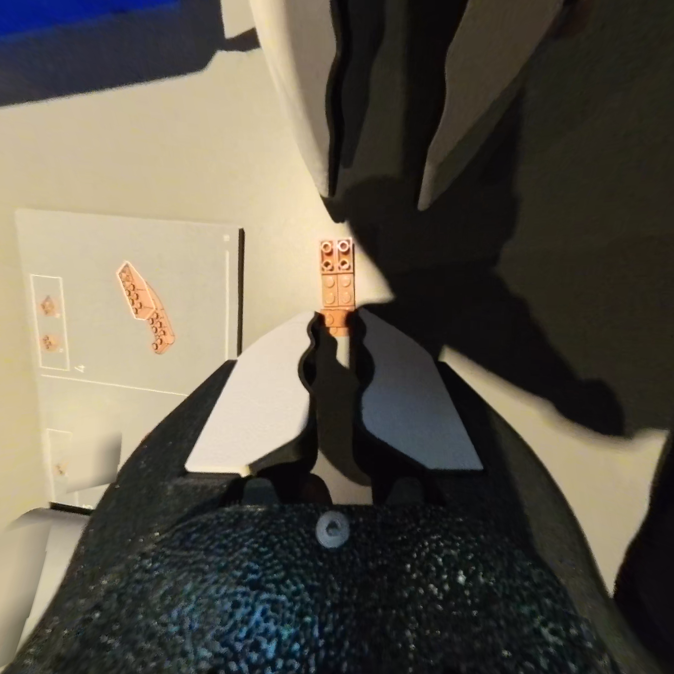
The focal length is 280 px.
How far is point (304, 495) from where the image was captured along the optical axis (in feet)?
0.534

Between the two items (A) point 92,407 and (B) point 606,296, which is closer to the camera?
(B) point 606,296

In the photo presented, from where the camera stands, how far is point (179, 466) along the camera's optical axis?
63 millimetres

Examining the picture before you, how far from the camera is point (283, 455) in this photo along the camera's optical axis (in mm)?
67

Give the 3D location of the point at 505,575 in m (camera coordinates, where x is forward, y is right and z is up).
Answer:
(0.044, 0.026, -0.037)

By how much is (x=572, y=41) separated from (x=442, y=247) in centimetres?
9.4

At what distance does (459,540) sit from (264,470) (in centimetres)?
4.1

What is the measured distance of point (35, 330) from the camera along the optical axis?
0.167 meters

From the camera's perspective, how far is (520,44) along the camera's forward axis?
0.069 meters

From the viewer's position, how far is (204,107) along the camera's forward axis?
0.452ft

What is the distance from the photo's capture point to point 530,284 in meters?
0.137

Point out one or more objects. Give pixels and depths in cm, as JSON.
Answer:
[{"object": "open instruction booklet", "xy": [127, 310], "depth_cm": 15.9}]

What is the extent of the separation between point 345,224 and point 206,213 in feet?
0.239

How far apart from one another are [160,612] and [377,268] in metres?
0.135

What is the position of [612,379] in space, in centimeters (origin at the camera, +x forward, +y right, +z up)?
(14.0, 13.7, -2.1)

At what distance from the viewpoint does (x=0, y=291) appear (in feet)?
0.549

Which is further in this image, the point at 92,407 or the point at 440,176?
the point at 92,407
